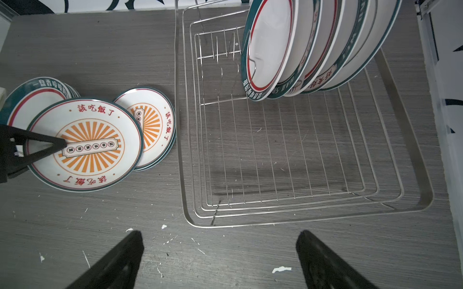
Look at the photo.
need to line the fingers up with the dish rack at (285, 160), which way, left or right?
right
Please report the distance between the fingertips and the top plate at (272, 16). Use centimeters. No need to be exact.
31
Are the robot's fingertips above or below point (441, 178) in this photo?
below
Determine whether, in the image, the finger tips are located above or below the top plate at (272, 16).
below
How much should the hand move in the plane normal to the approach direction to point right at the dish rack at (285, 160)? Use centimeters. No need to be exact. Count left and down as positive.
[-13, +8]
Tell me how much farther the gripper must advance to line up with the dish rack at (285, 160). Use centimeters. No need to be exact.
22
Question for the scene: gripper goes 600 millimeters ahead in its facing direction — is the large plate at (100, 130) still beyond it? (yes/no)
no
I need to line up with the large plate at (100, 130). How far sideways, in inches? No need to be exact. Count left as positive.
+10
